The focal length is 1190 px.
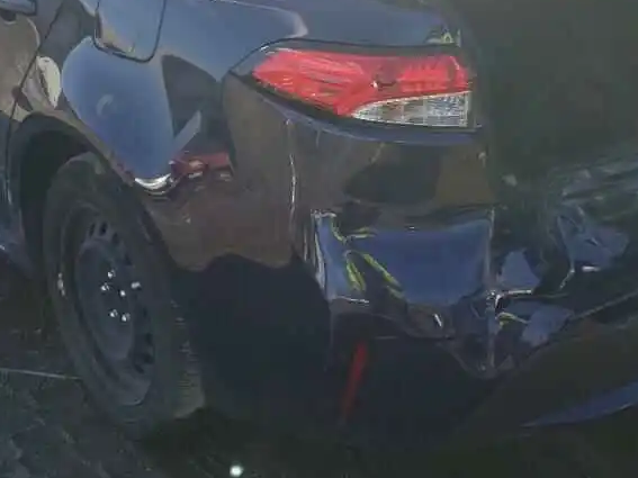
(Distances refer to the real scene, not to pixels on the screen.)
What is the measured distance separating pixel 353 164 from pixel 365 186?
0.05 metres

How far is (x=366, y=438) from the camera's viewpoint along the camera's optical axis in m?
2.48

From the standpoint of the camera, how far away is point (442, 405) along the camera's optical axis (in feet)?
7.74

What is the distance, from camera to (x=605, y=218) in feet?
7.78

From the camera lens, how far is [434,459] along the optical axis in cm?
306

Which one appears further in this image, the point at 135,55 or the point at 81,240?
the point at 81,240

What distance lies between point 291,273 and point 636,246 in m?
0.69

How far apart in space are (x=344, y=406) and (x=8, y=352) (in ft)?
5.25

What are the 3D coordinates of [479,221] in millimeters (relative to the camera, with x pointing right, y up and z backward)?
(308, 35, -2268)

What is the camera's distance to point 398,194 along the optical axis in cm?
224

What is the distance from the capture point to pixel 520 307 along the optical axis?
228cm

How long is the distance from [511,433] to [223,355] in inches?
25.1

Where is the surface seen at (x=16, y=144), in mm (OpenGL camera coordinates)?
(-803, 252, -3163)

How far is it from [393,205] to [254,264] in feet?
1.13

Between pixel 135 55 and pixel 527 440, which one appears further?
pixel 527 440

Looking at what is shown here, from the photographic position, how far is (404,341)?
229cm

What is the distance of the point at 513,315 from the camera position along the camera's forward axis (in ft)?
7.46

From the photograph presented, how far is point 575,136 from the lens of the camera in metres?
2.41

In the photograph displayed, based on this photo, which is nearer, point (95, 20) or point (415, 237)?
point (415, 237)

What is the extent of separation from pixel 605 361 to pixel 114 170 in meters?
1.16

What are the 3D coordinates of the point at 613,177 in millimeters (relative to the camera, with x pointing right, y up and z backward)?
(603, 127, -2416)
